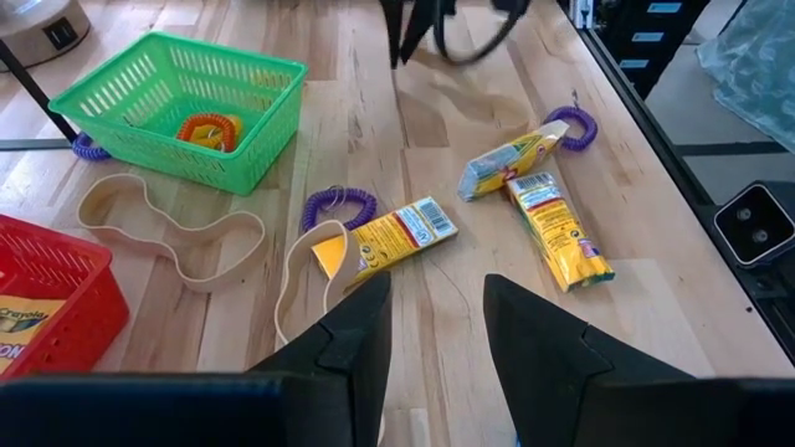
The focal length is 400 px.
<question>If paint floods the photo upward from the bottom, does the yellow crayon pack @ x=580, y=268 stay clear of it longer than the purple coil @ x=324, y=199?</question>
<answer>No.</answer>
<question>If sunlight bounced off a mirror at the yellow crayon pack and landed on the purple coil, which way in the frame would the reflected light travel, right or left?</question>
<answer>Left.</answer>
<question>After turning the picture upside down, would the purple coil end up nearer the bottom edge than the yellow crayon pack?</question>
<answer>Yes.</answer>
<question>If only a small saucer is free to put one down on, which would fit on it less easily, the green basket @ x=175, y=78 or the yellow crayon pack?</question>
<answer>The green basket.</answer>
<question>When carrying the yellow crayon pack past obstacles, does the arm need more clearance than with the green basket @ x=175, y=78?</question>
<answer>No.</answer>
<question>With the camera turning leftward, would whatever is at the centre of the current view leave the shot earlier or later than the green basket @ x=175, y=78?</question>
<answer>Earlier.</answer>
